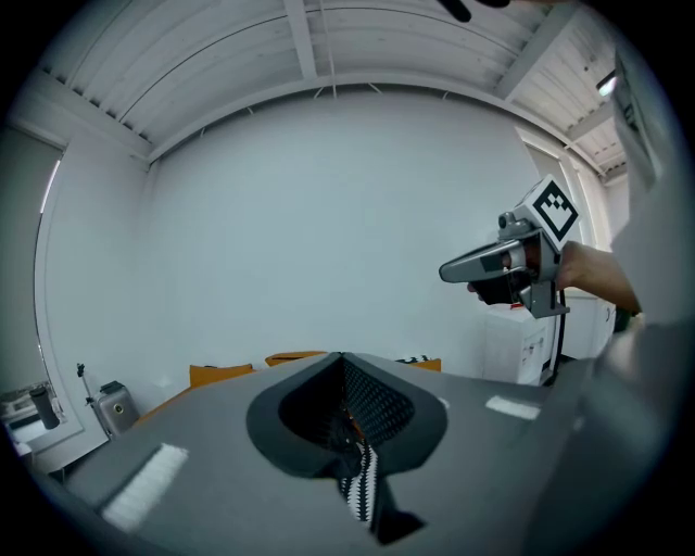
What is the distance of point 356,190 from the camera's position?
94.8cm

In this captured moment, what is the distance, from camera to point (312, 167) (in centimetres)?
96.3

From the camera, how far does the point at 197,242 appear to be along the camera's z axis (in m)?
0.979

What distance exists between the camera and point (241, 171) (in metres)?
0.980

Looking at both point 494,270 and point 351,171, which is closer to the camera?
point 494,270

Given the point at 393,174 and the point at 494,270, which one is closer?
the point at 494,270

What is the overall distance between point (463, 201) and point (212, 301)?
6.138 feet

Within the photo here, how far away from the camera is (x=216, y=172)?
0.989m

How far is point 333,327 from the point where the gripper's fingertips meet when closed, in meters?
0.865

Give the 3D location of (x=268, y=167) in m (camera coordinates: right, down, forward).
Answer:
(-0.553, -0.769, 0.973)

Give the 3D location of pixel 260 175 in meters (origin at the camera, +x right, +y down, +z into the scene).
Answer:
(-0.614, -0.714, 0.974)

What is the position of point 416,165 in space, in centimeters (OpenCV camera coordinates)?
(46.9, -74.9, 93.7)

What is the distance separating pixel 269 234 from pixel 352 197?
564mm

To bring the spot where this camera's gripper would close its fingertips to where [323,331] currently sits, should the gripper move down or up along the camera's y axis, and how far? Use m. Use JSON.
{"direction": "down", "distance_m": 0.277}

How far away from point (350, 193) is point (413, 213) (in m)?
0.406

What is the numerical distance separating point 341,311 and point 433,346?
0.624 metres

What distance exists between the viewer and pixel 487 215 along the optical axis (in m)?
0.909

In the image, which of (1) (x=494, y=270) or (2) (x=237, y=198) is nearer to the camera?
(1) (x=494, y=270)

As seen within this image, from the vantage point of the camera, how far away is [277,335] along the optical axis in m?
0.945

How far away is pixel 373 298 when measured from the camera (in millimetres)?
930

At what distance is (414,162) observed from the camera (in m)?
0.938

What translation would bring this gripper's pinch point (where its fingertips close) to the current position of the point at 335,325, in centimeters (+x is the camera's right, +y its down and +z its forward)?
(-7.8, 23.5, 82.4)

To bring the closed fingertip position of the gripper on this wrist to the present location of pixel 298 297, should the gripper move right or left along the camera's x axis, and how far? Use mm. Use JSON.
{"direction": "left", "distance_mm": 298}

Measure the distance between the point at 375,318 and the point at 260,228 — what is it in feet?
2.995

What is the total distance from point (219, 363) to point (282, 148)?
1.654 meters
